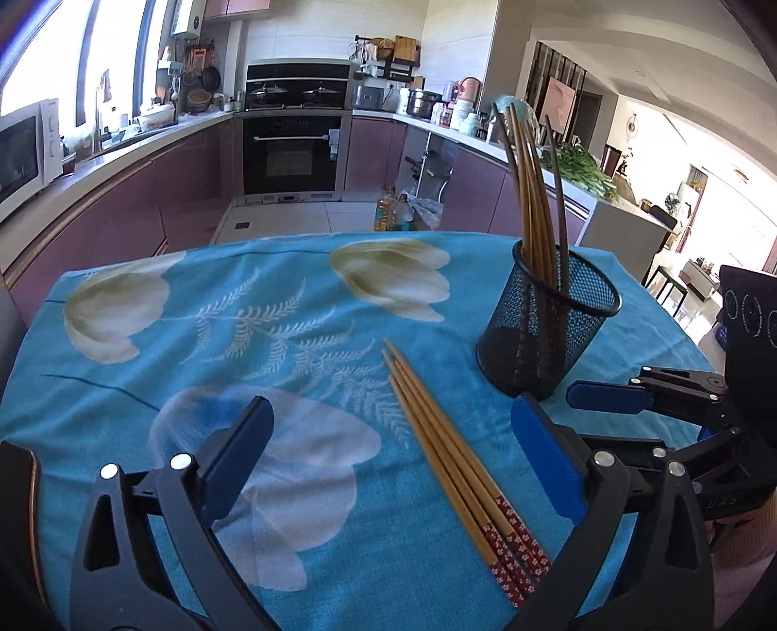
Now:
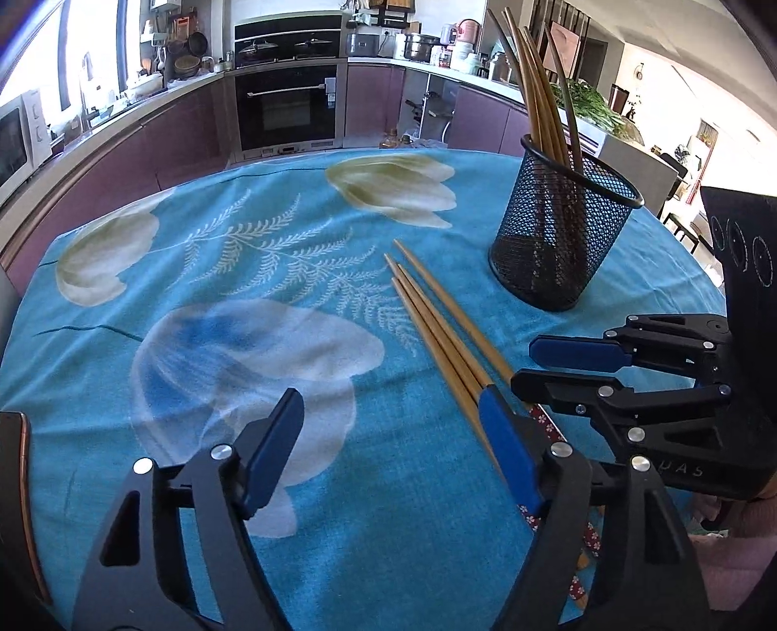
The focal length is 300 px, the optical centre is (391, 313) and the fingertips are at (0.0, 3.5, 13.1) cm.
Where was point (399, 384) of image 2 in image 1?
[393, 472]
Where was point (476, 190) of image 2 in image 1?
[470, 278]
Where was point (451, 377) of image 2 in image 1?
[437, 467]
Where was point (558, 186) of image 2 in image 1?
[542, 297]
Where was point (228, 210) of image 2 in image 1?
[238, 290]
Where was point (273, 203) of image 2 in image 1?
[280, 285]
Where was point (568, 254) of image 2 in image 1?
[549, 352]
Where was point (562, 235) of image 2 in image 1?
[544, 336]
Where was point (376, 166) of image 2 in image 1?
[376, 253]
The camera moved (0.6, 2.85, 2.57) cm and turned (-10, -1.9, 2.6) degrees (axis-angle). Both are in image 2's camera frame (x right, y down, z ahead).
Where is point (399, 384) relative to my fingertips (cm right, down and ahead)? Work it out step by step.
In image 1: (393, 472)
Lens distortion: too large to triangulate
Estimated depth ≈ 14.4 cm
Right of the camera = (x - centre x) × depth / focal length = (399 - 391) × 14.4 / 300 = 0.4 cm
Down from the camera = (y - centre y) × depth / focal length = (384 - 313) × 14.4 / 300 = 3.4 cm
From the fingertips = (right, down, depth) - fingertips = (0.4, 3.4, 14.4) - (0.0, 3.5, 13.1) = (0.4, -0.1, 1.3) cm
Would the fingertips close on that exact spot? maybe
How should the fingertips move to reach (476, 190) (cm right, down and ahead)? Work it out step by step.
In image 1: (470, 278)
Lens distortion: too large to triangulate
Estimated depth ≈ 28.1 cm
Right of the camera ≈ 8.7 cm
Down from the camera ≈ -12.6 cm
From the fingertips = (right, down, depth) - fingertips = (8.7, -12.6, 28.1) - (0.0, 3.5, 13.1) = (8.7, -16.1, 15.0) cm
Would the fingertips close on that exact spot? no
